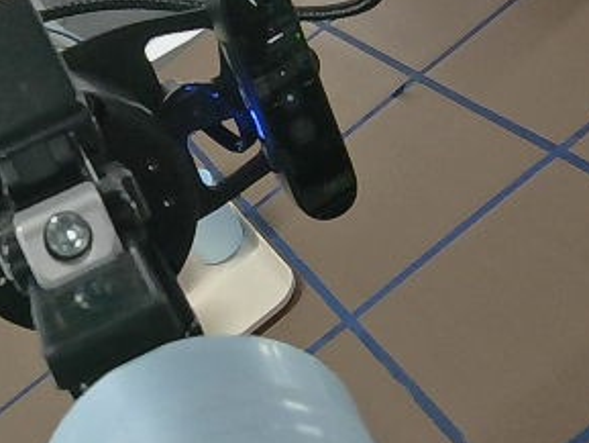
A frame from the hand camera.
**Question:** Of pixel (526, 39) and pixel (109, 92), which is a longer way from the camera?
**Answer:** pixel (526, 39)

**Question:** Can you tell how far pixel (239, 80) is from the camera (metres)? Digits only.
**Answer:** 0.314

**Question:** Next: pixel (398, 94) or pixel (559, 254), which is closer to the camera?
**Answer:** pixel (559, 254)

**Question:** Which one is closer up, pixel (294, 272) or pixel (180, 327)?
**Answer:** pixel (180, 327)

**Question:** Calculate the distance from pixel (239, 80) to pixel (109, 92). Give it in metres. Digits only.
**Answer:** 0.044

